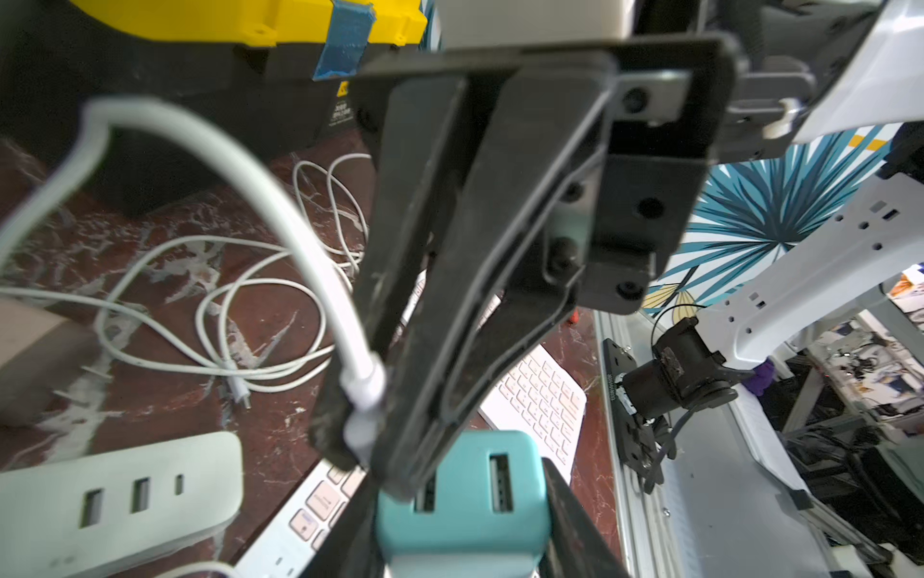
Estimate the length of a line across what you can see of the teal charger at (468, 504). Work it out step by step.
Real size ≈ 3.9 cm
Edges: (378, 504), (549, 504)
Size in pixels = 549 − 378 = 171 px
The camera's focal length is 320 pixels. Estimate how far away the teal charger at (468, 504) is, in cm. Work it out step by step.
Depth = focal length × real size ÷ size in pixels = 320 × 3.9 ÷ 171 = 7.3 cm
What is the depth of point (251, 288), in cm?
24.6
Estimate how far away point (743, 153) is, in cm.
14.7
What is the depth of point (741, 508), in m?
0.49
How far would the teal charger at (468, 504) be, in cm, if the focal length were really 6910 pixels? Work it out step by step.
Depth = focal length × real size ÷ size in pixels = 6910 × 3.9 ÷ 171 = 157.6 cm
